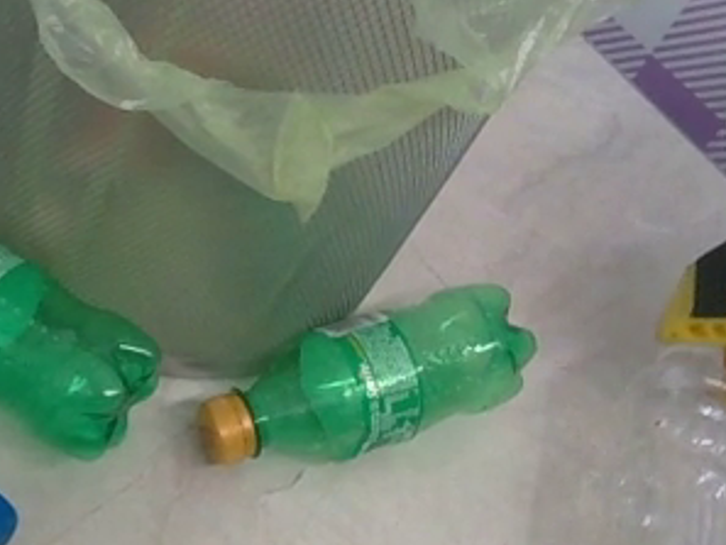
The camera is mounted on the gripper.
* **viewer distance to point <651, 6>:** 0.845 metres
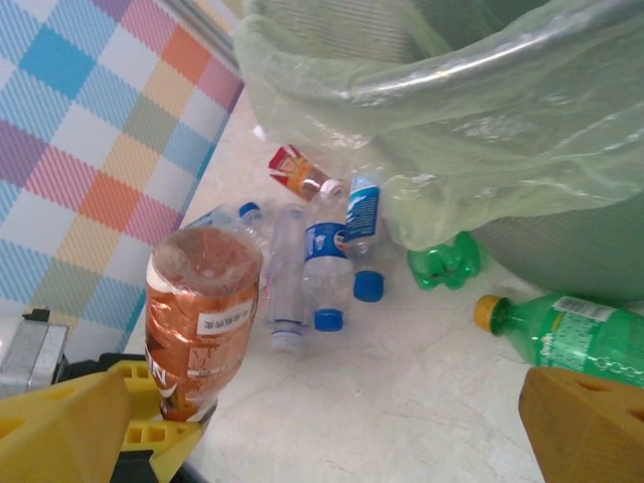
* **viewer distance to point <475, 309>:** 0.323 metres
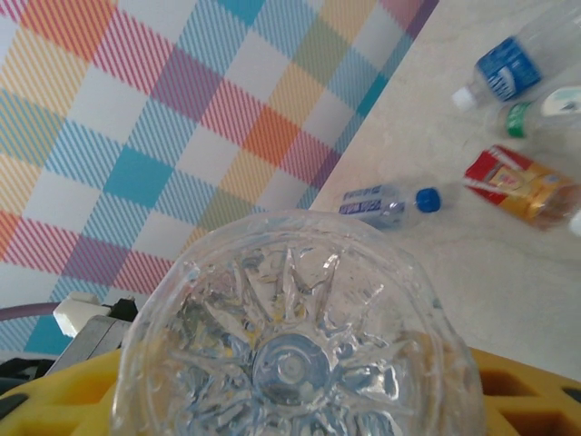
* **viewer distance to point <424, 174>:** 0.516 metres
